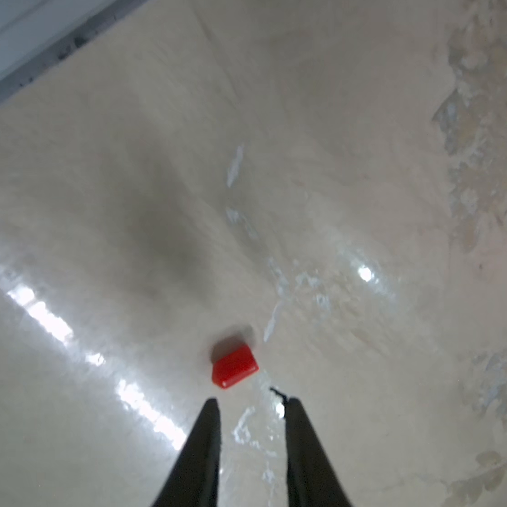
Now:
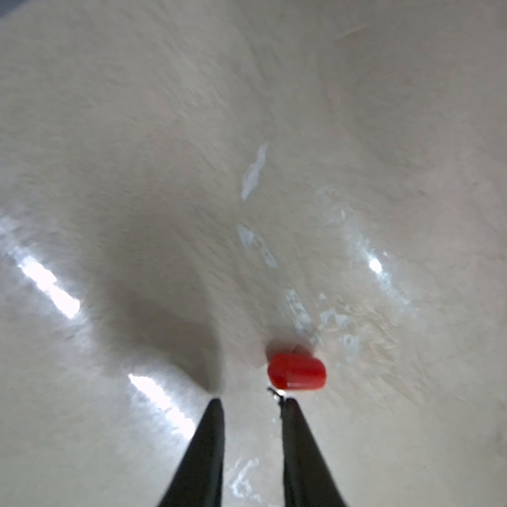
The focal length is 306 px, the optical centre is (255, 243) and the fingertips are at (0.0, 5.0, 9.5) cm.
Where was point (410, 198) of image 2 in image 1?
[357, 181]
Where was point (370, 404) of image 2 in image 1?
[344, 356]
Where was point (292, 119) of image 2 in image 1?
[261, 125]
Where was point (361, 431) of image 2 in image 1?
[340, 382]
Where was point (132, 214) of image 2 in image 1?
[146, 200]
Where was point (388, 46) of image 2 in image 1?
[328, 69]
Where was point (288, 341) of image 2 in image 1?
[271, 301]
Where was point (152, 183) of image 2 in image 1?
[160, 176]
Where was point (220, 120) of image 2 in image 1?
[208, 128]
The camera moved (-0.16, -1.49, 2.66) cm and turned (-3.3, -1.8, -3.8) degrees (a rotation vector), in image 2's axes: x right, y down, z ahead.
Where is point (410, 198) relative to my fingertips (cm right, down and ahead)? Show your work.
Match in image 1: (357, 181)
Lens distortion: small
Without the rotation = (357, 181) rotated by (3.3, 1.8, 3.8) degrees = (374, 169)
Shift in x = 374 − 410 = -36 px
Pixels from centre = 374 − 255 = 119 px
Depth = (focal length × move right − pixels from centre × move ahead) / shift = (306 × (-0.16) − 119 × 2.66) / (-36) = (-48.96 − 316.54) / (-36) = -365.5 / (-36) = 10.2 cm
Right of the camera = (x − centre x) × depth / focal length = (410 − 255) × 10.2 / 306 = 5.2 cm
Down from the camera = (y − centre y) × depth / focal length = (198 − 243) × 10.2 / 306 = -1.5 cm
From the fingertips = (right, down, depth) − fingertips = (5.2, -1.5, 10.2) − (0.0, 5.0, 9.5) = (5.2, -6.5, 0.7) cm
Is that point where the fingertips would close? no
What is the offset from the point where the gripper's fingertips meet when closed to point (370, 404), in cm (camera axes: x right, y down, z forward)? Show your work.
Match in image 1: (344, 356)
Lens distortion: small
Without the rotation = (344, 356) rotated by (3.3, 1.8, 3.8) degrees = (346, 343)
Shift in y = 343 − 404 = -61 px
Pixels from centre = 343 − 243 = 100 px
Depth = (focal length × move down − pixels from centre × move ahead) / shift = (306 × (-1.49) − 100 × 2.66) / (-61) = (-455.94 − 266) / (-61) = -721.94 / (-61) = 11.8 cm
Right of the camera ≈ 4.4 cm
Down from the camera ≈ 5.8 cm
From the fingertips = (right, down, depth) − fingertips = (4.4, 5.8, 11.8) − (0.0, 5.0, 9.5) = (4.4, 0.8, 2.3) cm
Is that point where the fingertips would close? no
